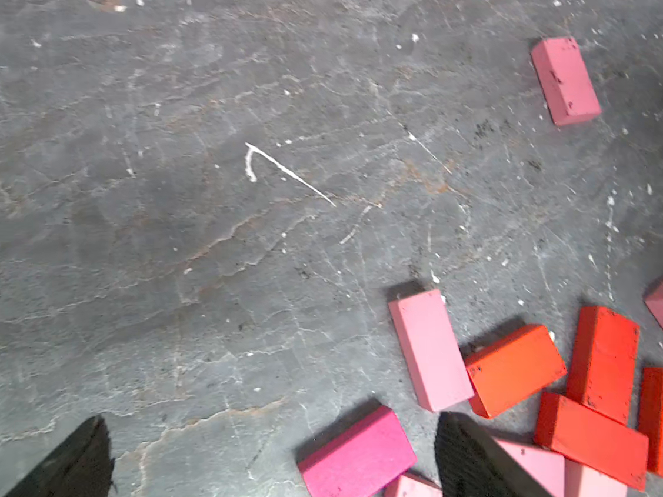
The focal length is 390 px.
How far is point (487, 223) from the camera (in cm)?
26.4
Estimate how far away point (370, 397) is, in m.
0.228
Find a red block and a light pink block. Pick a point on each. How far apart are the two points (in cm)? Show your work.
Red block: at (601, 370), depth ≈ 23.8 cm
Light pink block: at (557, 61), depth ≈ 28.8 cm
Offset in the image plane ≈ 19.4 cm
Depth offset = 28.8 − 23.8 = 5.0 cm
Total distance = √(offset in the image plane² + depth offset²) = √(19.4² + 5.0²) = 20.0 cm
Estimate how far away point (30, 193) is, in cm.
23.1
